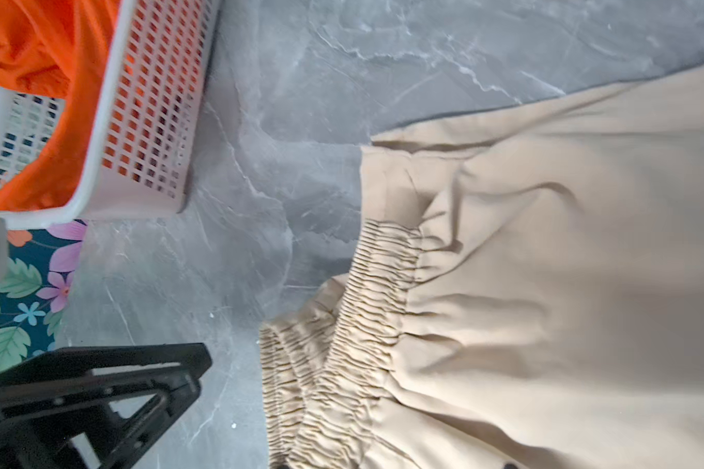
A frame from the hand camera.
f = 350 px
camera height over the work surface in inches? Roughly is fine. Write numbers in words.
nine inches
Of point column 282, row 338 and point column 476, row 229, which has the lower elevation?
point column 476, row 229
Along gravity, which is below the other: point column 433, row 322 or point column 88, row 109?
point column 433, row 322
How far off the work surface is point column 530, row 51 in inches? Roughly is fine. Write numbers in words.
zero inches
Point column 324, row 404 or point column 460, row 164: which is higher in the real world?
point column 324, row 404
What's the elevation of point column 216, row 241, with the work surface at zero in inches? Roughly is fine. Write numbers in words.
zero inches
